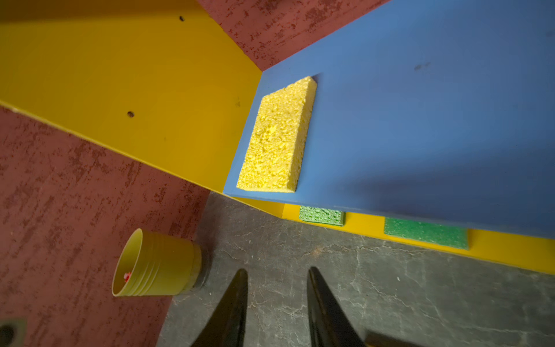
Using the light green sponge at pixel (313, 214) as the baseline, is the dark green sponge at pixel (449, 236) farther from the camera or closer to it?
closer

The light green sponge at pixel (313, 214) is where the yellow sponge at pixel (270, 169) needs to go. Does it have to move closer to the camera or farther from the camera?
farther

Please indicate whether the robot's gripper is to the left or right of the dark green sponge at pixel (449, 236) in the image.
left

As pictured, are the gripper fingers to the right or the left of the light green sponge at pixel (313, 214)?
left

The yellow sponge at pixel (270, 169) won't move. To reach it, does the dark green sponge at pixel (449, 236) go up or down in the image?
up

right or left: where does the dark green sponge at pixel (449, 236) have to go to get to the yellow sponge at pixel (270, 169)?
left

